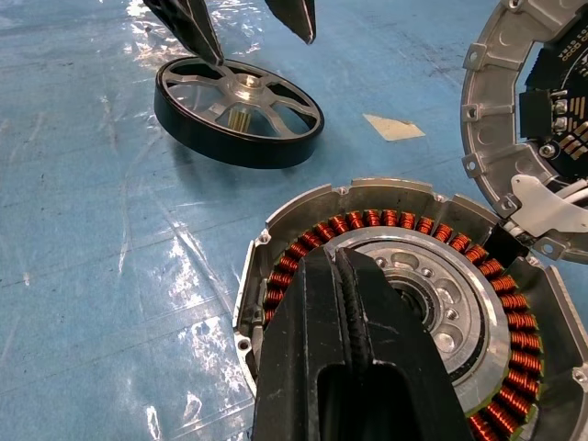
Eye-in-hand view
Operator: What margin of depth does pixel (233, 401) have over pixel (422, 361)? Round it. Say it as you would aloud.
Robot: Six centimetres
Operator: Which is the more faraway one, pixel (374, 58) or pixel (559, 16)?
Robot: Pixel (374, 58)
Operator: Give the depth of pixel (368, 23) relative to the camera. Round it. Say it as you would aloud.
Robot: Thirty-three centimetres
Operator: Is it more than 9.6 centimetres from the camera to pixel (37, 215)? Yes or no?
Robot: Yes
Operator: Camera distance of pixel (392, 14)? Round it. Say it as you would aloud.
Robot: Thirty-five centimetres
